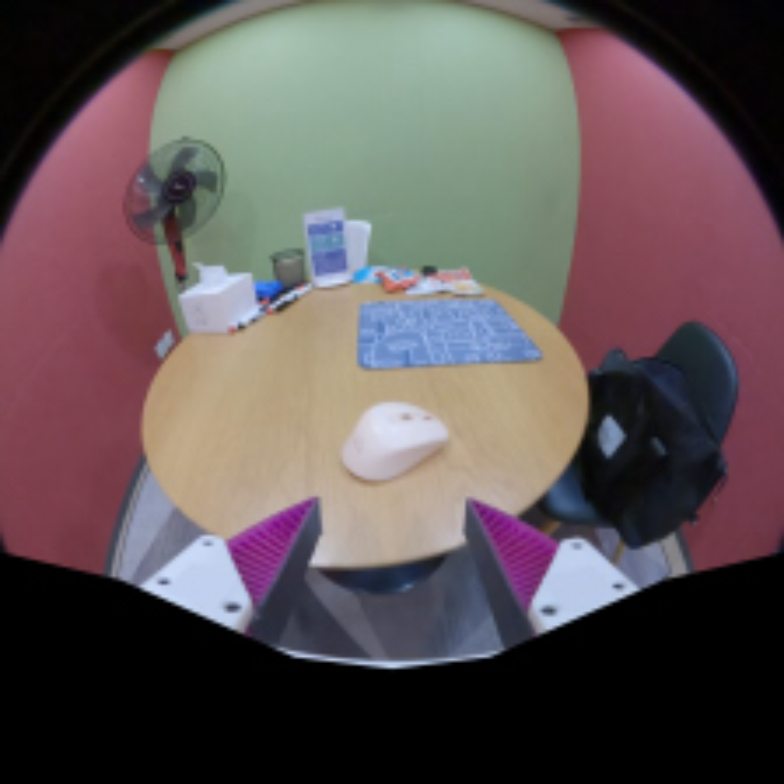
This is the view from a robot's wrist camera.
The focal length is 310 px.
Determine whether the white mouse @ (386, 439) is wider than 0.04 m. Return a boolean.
true

